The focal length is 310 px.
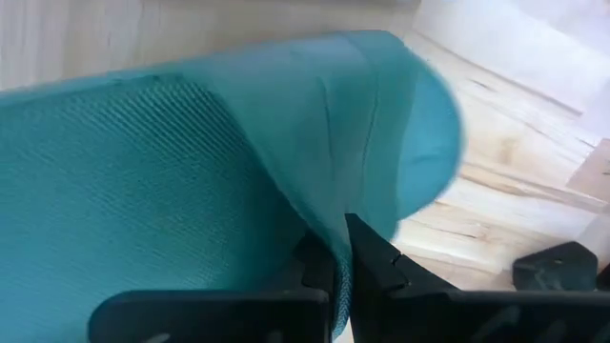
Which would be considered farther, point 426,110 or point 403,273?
point 426,110

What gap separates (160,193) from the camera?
0.310ft

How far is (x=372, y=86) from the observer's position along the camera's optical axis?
0.499 feet

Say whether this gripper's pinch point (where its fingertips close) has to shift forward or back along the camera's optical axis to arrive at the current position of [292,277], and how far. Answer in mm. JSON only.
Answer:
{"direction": "back", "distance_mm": 47}

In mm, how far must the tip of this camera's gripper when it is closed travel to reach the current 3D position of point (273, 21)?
98

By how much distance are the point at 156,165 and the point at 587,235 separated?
13.80 inches

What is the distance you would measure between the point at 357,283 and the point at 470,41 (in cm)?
16.8

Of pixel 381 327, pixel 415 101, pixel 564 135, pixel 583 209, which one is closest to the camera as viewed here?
pixel 381 327

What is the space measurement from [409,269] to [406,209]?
6.36 inches

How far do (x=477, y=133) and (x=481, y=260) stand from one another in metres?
0.129

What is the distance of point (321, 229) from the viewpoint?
0.295 feet

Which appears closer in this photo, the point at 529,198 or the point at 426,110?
the point at 426,110

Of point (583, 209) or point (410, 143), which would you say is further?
point (583, 209)

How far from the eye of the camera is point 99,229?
9.8 centimetres

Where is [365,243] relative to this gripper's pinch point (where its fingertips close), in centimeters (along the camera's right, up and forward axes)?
(0.5, 0.0, -2.8)

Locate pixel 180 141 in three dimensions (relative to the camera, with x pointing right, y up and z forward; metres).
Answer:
(-0.036, 0.009, 0.088)

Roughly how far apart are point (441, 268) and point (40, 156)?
0.917 feet

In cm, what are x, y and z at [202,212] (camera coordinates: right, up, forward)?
(-3.3, -1.3, 9.9)

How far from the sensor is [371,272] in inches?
2.61

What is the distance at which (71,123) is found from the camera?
0.083 meters

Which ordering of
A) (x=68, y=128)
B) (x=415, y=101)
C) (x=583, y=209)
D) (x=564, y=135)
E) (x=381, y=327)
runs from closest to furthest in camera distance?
(x=381, y=327) < (x=68, y=128) < (x=415, y=101) < (x=564, y=135) < (x=583, y=209)

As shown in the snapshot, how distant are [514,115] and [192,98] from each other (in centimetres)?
21.3

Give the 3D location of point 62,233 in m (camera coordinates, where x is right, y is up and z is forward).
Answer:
(-0.078, -0.019, 0.098)

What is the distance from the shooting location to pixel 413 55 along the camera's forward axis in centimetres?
17.2

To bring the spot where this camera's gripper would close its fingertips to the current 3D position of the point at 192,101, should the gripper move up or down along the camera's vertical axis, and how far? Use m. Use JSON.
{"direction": "up", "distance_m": 0.038}

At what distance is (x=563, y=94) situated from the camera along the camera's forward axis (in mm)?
205

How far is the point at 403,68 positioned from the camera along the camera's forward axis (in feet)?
0.548
